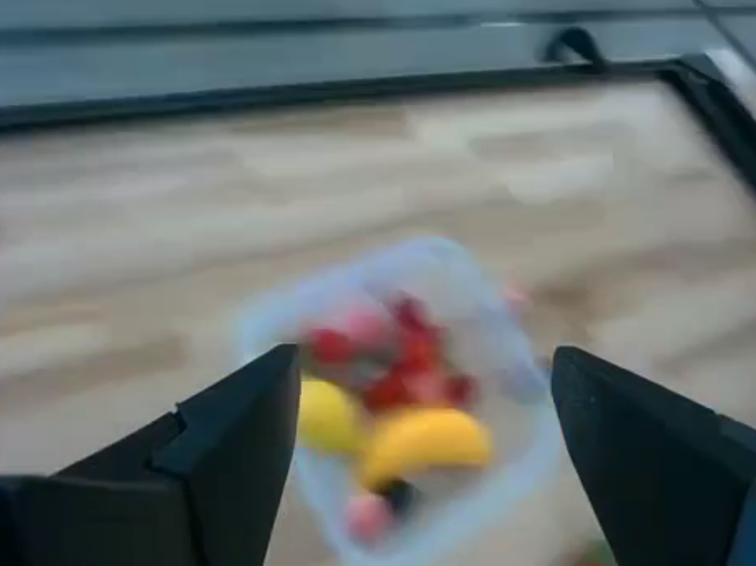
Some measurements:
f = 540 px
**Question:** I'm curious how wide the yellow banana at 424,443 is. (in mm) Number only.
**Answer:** 44

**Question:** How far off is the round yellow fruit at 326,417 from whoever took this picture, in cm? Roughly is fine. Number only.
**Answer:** 35

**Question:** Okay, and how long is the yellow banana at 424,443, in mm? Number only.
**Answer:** 98

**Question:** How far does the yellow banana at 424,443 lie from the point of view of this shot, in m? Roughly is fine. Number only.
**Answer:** 0.37

